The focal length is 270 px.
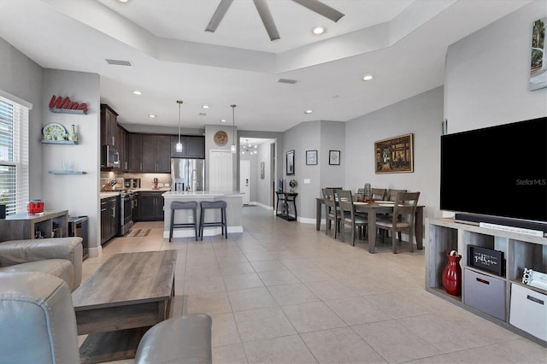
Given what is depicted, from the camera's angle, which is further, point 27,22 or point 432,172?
point 432,172

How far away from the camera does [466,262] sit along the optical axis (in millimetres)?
2488

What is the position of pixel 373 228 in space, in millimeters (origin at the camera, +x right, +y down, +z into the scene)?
(1600, 742, 4316)

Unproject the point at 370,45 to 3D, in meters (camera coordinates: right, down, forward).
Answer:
(1.14, -1.61, 3.20)

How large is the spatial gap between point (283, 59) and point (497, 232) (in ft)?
10.4

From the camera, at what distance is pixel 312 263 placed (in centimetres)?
377

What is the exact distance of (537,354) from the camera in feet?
6.04

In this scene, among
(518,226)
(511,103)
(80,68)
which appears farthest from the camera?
(80,68)

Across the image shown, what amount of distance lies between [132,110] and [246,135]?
3.38m

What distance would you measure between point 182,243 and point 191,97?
8.88ft

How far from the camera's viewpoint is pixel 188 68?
3.73m

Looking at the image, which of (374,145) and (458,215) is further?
(374,145)

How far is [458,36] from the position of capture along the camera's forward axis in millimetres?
2873

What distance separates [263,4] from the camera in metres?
2.34

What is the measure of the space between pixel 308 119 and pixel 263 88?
2.64 m

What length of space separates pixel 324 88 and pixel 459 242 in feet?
9.76

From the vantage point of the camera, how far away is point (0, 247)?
2.37m

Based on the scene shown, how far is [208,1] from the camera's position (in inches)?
107

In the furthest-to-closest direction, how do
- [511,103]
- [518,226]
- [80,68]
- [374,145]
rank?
[374,145], [80,68], [511,103], [518,226]

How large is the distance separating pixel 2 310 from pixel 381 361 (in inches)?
77.3

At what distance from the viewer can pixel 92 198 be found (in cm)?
397

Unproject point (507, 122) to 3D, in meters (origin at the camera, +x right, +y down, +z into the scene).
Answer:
(2.16, -0.55, 2.51)
